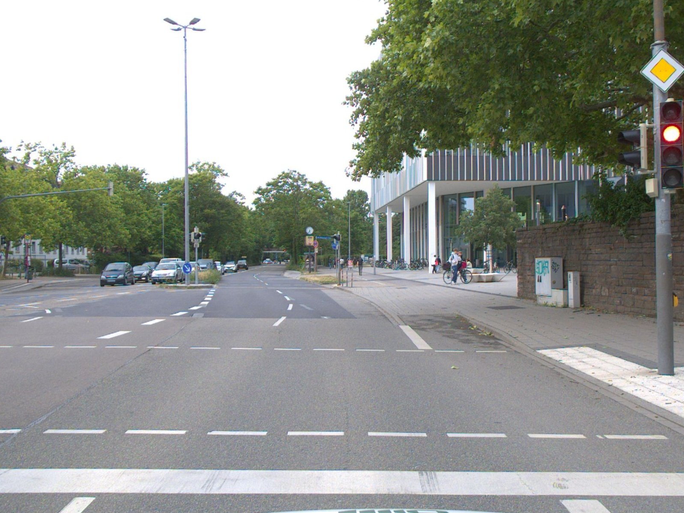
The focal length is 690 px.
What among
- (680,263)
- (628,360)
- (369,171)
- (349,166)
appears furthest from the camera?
(369,171)

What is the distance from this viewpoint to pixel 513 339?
13.3 meters

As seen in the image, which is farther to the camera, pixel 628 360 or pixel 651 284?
pixel 651 284

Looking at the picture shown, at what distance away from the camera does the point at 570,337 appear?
1301 cm

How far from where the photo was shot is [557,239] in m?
20.8

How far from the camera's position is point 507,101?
1334 cm

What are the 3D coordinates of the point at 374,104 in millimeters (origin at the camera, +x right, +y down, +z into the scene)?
(851, -3869, 18428)

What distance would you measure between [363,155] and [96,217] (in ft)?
181

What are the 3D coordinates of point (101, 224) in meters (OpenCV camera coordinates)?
(-23.88, -2.99, 69.29)

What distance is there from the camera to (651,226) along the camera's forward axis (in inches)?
620

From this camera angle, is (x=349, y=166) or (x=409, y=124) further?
(x=349, y=166)

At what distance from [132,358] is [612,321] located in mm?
10149

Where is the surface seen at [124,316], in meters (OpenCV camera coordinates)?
(-5.92, 1.56, 19.07)

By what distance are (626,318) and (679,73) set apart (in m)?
7.67

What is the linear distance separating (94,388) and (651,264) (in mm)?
12647

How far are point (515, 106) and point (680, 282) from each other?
16.6 feet

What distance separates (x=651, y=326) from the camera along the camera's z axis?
13.8 metres

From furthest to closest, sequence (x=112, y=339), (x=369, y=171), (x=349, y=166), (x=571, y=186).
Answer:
(x=571, y=186) > (x=369, y=171) > (x=349, y=166) > (x=112, y=339)

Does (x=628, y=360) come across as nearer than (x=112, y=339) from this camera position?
Yes

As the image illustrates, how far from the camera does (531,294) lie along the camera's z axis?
22.9 metres

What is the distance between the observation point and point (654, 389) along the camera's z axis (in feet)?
26.8

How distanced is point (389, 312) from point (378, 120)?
5.72m

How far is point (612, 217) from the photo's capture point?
1698 centimetres
